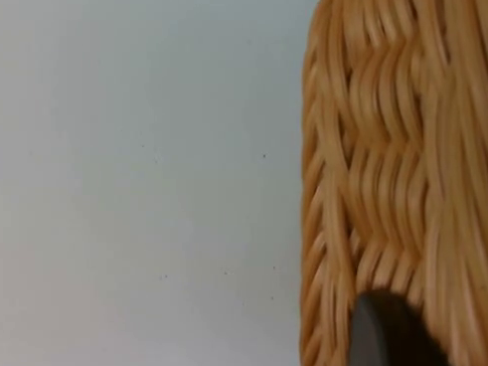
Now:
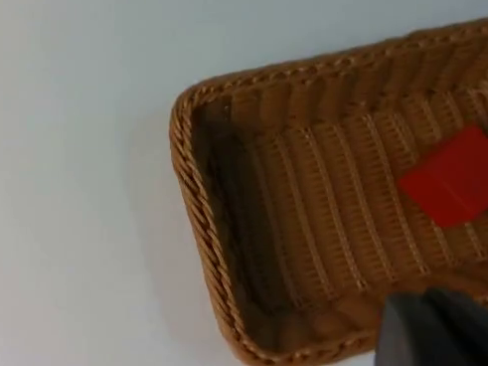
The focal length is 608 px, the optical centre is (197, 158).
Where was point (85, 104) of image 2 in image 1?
out of view
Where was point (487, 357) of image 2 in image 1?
on the gripper
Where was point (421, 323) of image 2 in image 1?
on the gripper
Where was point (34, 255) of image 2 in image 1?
out of view
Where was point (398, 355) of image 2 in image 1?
on the gripper
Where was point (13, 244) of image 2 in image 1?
out of view
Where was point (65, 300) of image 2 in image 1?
out of view
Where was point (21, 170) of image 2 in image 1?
out of view
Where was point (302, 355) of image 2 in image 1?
out of view
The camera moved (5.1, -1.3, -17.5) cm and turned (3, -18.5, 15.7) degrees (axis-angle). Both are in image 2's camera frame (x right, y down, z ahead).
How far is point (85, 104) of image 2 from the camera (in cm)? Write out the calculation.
Same point in image 1: out of view, so can't triangulate
Depth by eye ≈ 46.8 cm
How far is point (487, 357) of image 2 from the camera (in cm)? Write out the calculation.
Same point in image 1: it moves with the camera, so can't triangulate
Depth by eye ≈ 9.6 cm
